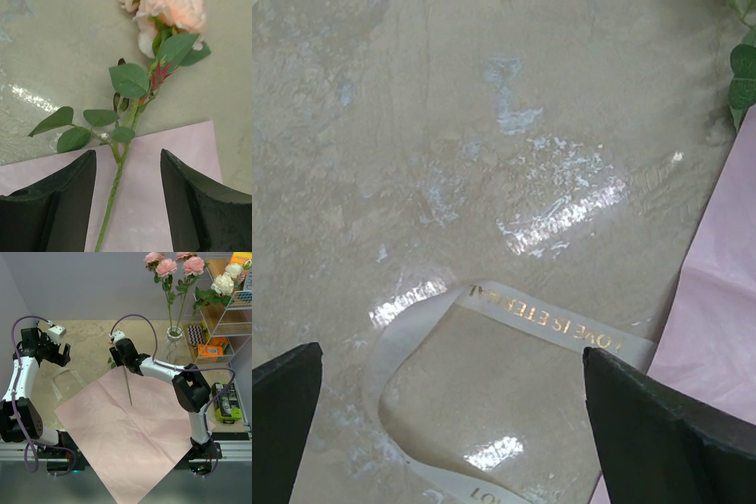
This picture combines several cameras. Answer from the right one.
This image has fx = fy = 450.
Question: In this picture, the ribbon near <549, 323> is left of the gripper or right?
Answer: right

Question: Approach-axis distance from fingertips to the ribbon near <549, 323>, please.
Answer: 0.106m

